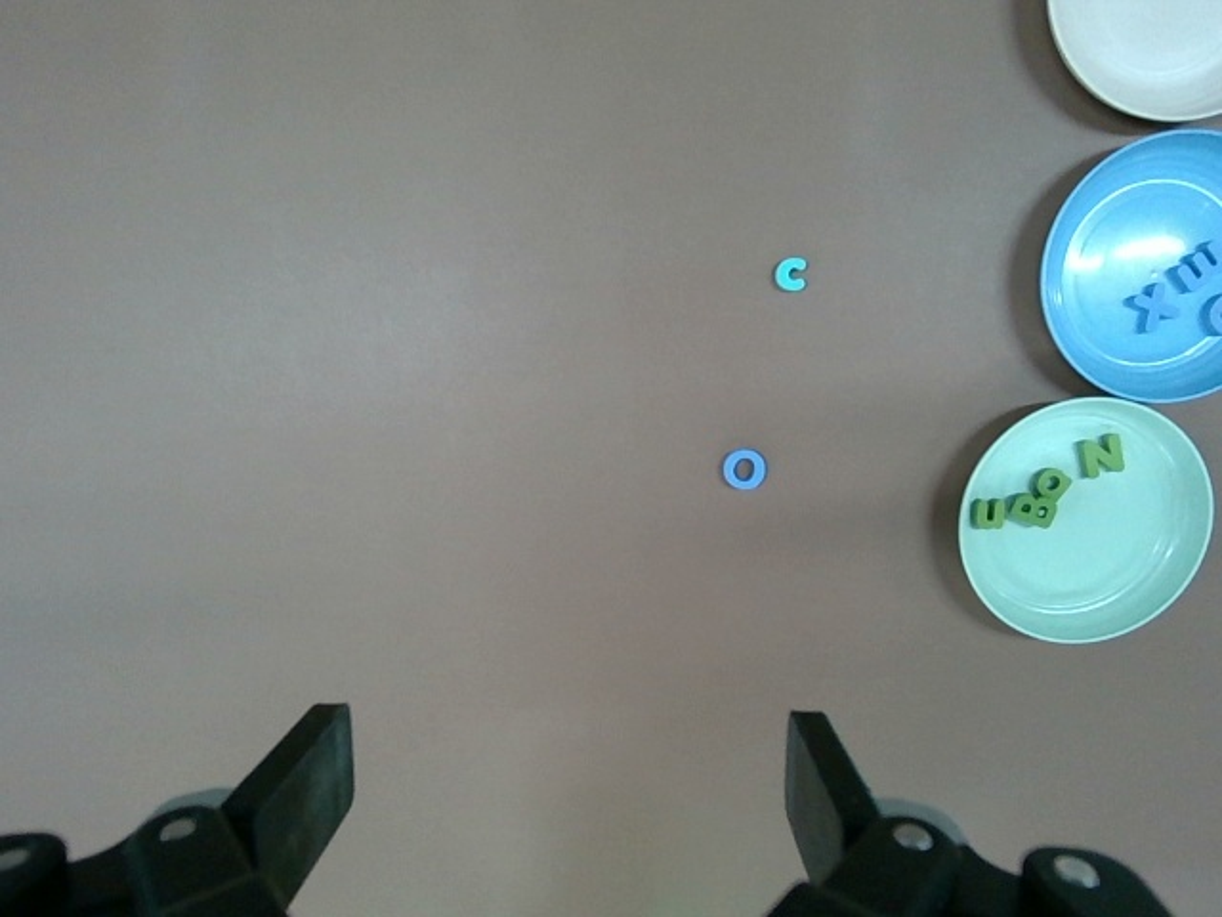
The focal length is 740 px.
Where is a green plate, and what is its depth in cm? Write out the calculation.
Pixel: (1079, 568)
Edge pixels: (1085, 398), (1085, 640)
Apparent size = 640 - 398 = 242 px
True size ≈ 19.8 cm
Distance = focal length × true size / apparent size = 740 × 19.8 / 242 = 60.5 cm
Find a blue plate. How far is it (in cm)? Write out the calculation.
Pixel: (1131, 276)
Edge pixels: (1131, 144), (1131, 398)
Apparent size = 398 - 144 = 254 px
True size ≈ 18.8 cm
Distance = focal length × true size / apparent size = 740 × 18.8 / 254 = 54.8 cm
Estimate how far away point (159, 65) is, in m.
0.56
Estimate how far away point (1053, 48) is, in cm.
54.9
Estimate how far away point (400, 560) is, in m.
0.62
